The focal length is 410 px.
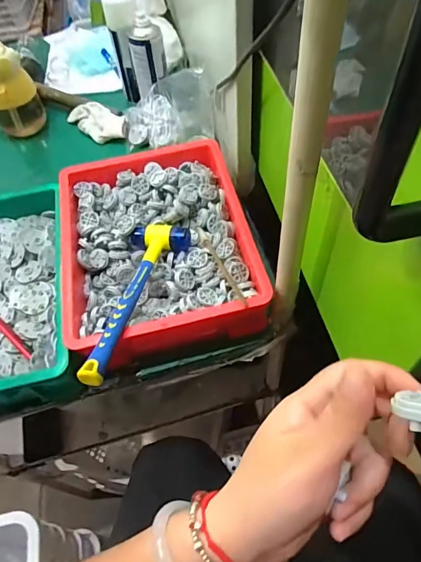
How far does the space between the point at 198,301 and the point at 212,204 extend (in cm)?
17.3

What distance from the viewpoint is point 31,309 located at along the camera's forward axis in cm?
59.2

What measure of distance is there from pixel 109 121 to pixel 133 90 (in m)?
0.100

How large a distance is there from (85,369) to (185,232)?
26.0 centimetres

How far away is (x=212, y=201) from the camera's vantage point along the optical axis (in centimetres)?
65.2

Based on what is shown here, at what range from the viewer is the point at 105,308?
57.3 centimetres

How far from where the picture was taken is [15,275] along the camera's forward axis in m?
0.621

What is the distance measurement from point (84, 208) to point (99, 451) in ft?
2.694

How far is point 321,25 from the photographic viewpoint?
0.271m

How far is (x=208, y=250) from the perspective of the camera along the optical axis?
1.987 feet

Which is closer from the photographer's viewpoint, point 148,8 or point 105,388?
point 105,388

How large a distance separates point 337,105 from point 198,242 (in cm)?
47.5

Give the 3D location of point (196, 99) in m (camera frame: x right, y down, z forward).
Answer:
(-0.028, -0.353, 0.814)

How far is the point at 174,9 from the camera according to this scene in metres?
1.128

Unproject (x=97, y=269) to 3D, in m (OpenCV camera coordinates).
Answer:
(-0.171, -0.017, 0.622)

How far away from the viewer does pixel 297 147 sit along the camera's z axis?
1.155 ft

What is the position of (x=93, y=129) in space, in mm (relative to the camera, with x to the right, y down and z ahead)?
(-243, -314, 866)

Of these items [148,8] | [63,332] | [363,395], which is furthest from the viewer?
[148,8]

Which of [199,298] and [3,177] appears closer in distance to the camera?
[199,298]

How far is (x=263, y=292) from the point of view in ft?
1.699

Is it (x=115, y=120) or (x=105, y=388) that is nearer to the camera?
(x=105, y=388)

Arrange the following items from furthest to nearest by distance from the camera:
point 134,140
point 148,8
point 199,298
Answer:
point 148,8 → point 134,140 → point 199,298

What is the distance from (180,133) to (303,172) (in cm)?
52.0
